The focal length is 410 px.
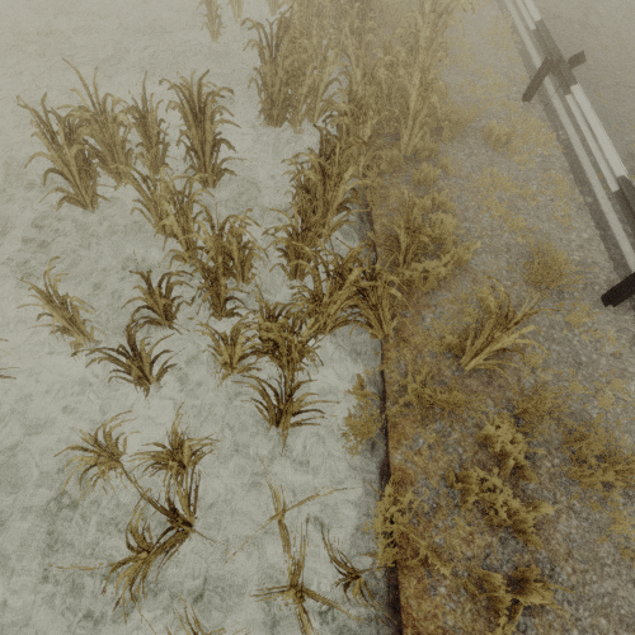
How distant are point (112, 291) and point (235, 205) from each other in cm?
238

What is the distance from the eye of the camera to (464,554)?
427 centimetres

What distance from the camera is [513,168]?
7.48 meters

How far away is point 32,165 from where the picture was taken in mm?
6426

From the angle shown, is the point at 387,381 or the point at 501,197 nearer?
the point at 387,381

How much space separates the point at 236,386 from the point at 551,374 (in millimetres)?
4025

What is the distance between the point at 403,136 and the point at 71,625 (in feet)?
24.9

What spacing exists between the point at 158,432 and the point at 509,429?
3.92 meters

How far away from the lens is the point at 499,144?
7579mm

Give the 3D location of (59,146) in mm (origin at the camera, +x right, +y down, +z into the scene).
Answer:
(-3325, -2196, 4913)

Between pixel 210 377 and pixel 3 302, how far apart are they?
3039 mm

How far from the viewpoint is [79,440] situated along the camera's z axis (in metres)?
4.58

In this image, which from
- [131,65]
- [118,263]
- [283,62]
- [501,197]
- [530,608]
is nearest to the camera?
[530,608]

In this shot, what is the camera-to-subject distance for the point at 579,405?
5279 mm

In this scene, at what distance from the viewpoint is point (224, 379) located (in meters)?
4.76

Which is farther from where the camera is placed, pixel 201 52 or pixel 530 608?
pixel 201 52

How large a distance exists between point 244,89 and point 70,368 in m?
6.43

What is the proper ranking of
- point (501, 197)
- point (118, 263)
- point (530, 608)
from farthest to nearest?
point (501, 197), point (118, 263), point (530, 608)

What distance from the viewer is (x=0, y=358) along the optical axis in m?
4.88

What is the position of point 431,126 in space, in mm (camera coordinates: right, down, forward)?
(1963, -3354, 7122)

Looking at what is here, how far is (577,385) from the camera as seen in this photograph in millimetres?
5332

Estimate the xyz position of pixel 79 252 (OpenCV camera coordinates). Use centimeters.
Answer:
(-354, -97, 576)

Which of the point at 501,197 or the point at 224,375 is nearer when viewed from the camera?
the point at 224,375
